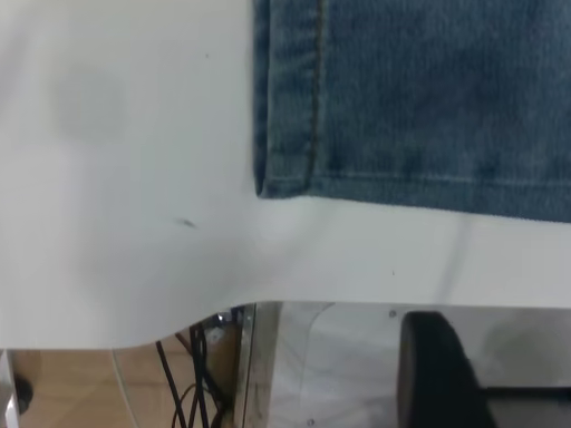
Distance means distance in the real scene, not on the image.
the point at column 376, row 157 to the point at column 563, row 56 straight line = 2.7 inches.
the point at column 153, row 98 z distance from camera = 8.7 inches.
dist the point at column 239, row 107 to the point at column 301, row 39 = 1.2 inches.
